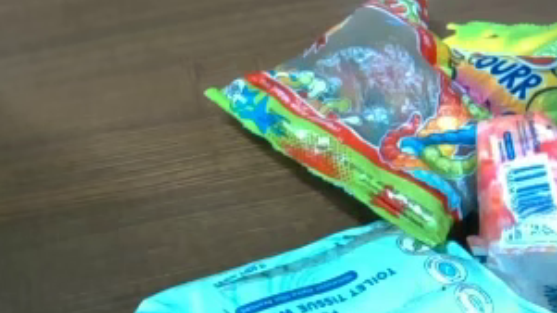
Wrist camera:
Question: The spot at x=228, y=169 is how far from the camera in cm?
Answer: 30.9 centimeters

Question: Can you estimate how far the spot at x=4, y=65 is from the spot at x=507, y=82 in cm?
Answer: 28.6 centimeters

Question: Which is nearer in depth, the spot at x=408, y=91 or the spot at x=4, y=65?
Answer: the spot at x=408, y=91

Question: Range to the spot at x=206, y=60 in cm?
Answer: 37.5 centimeters

Question: From the camera's point of view, which is nearer: the spot at x=519, y=119 or the spot at x=507, y=82?
Answer: the spot at x=519, y=119

